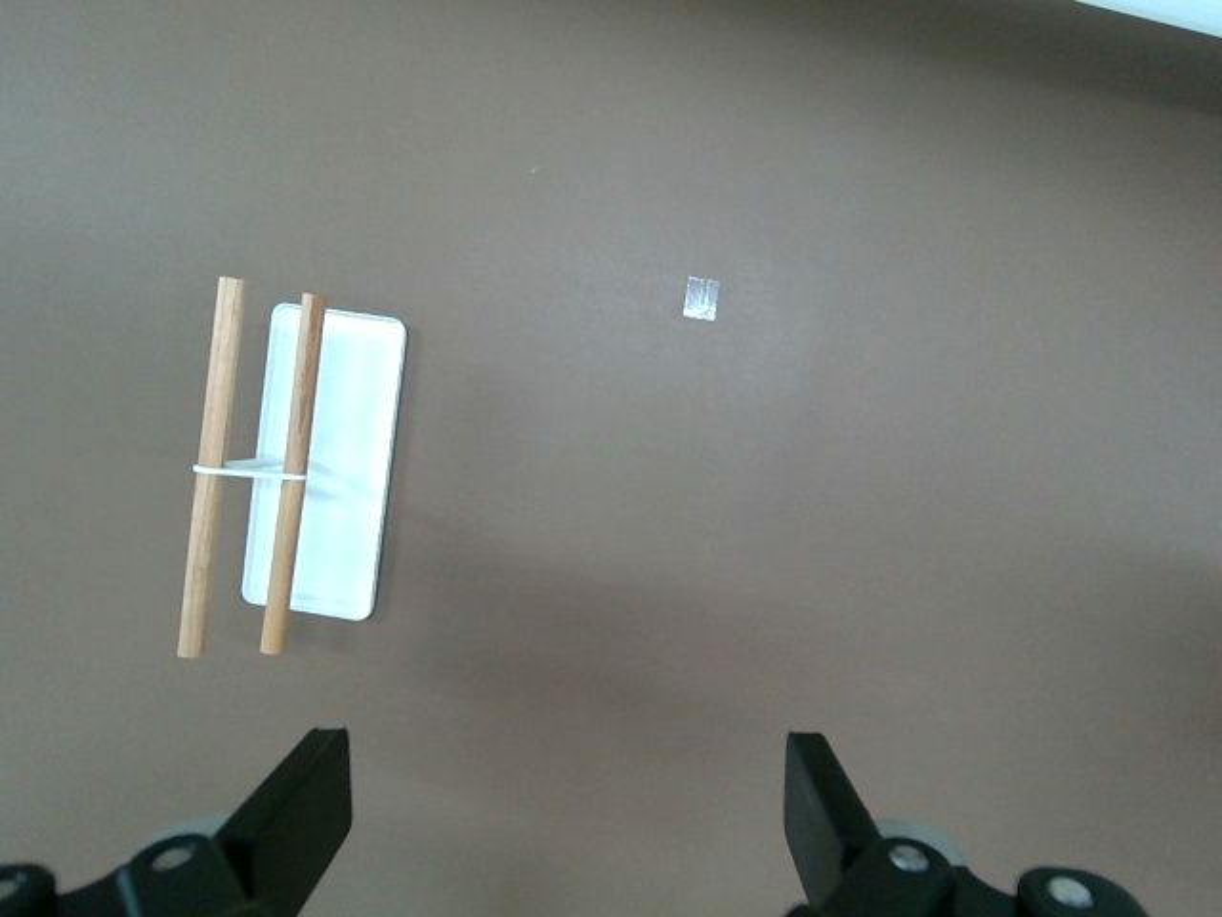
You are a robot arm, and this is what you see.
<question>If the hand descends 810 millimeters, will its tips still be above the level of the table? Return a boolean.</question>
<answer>false</answer>
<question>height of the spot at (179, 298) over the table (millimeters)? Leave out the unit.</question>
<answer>0</answer>
